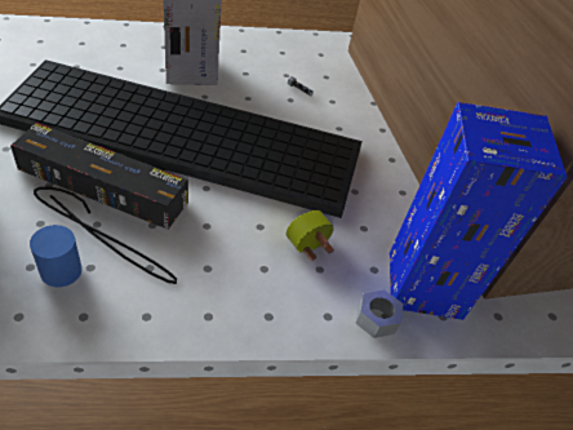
What's the distance to the nut at <382, 305> from the camera position?

roughly 21.4 inches

is the spot at pixel <27, 58> nearer to camera compared to the cylinder at <56, 256>

no

Estimate the true distance between the cylinder at <56, 256> and the box at <472, 208>.

roughly 14.1 inches

